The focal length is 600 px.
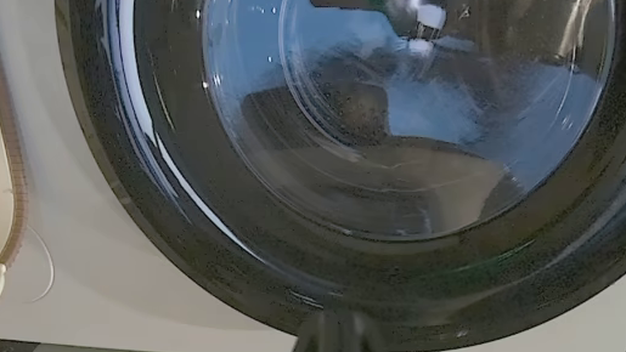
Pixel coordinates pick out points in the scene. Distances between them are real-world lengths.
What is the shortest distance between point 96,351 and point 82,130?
25.3 cm

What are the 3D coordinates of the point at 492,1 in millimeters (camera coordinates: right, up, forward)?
(132, 127, 445)

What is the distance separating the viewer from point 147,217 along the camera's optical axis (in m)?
0.49

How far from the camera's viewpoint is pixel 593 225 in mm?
435

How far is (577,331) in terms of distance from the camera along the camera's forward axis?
500 mm

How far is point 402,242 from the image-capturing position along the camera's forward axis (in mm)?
491

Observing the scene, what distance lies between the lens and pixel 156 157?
1.576 feet

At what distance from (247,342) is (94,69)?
0.29 meters

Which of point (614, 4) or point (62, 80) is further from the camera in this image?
point (62, 80)

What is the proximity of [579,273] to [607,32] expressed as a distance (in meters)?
0.18

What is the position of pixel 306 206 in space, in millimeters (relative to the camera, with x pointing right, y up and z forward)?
(-5, -29, 519)

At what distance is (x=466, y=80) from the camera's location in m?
0.47

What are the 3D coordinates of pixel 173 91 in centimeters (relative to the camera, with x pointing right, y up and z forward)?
(-10.8, 6.3, 47.2)

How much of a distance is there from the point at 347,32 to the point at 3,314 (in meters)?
0.47

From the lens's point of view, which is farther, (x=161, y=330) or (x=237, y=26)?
(x=161, y=330)

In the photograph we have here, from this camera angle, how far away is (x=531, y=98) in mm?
453

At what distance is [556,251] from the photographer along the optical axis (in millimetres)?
449

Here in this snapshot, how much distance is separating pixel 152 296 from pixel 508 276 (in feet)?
1.11

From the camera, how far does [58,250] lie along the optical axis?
58.2cm

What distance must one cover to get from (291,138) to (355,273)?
4.96 inches

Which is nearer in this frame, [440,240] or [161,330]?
[440,240]
